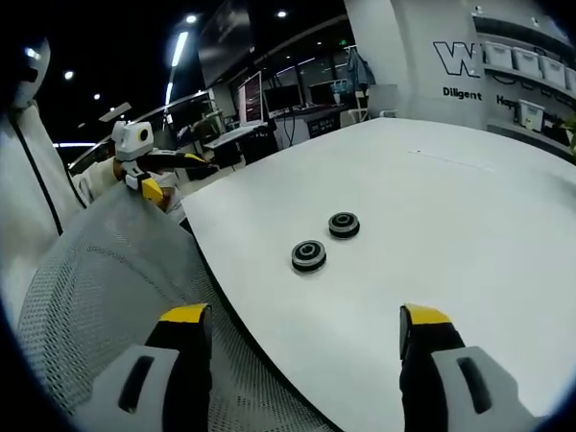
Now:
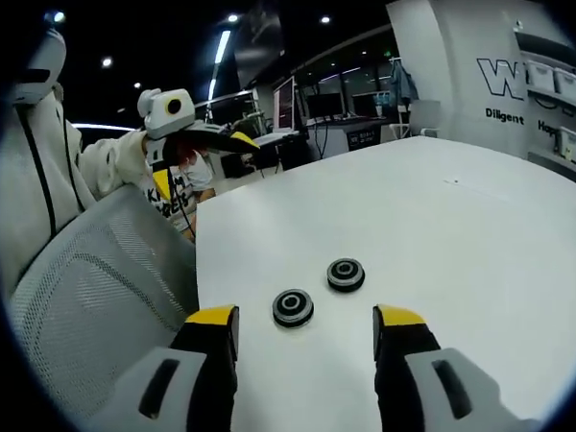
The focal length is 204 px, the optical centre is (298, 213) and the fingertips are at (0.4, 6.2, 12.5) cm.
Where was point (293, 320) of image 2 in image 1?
[312, 263]
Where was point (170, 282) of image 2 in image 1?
[175, 264]
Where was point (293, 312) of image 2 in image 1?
[310, 257]
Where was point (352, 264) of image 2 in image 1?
[348, 216]
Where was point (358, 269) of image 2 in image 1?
[354, 219]
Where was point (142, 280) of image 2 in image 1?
[148, 265]
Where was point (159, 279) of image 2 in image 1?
[164, 262]
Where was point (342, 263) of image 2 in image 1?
[340, 216]
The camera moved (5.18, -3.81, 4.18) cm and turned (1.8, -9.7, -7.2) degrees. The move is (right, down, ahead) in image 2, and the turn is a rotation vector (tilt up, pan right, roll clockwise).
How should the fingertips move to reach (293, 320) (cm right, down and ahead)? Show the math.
Match in image 1: (312, 263)
Lens distortion: small
With the camera's turn undone = (312, 263) rotated by (-1.8, 9.7, 7.2) degrees = (341, 275)
Shift in x = 341 - 293 = 48 px
Pixels from centre = 341 - 298 = 43 px
Depth = (focal length × move right - pixels from centre × move ahead) / shift = (204 × 5.18 - 43 × 4.18) / 48 = (1056.72 - 179.74) / 48 = 876.98 / 48 = 18.3 cm
Right of the camera ≈ -0.5 cm
Down from the camera ≈ 10.7 cm
Offset = (right, down, depth) - fingertips = (-0.5, 10.7, 18.3) - (0.4, 6.2, 12.5) = (-0.9, 4.5, 5.8) cm
Is that point where the fingertips would close? no
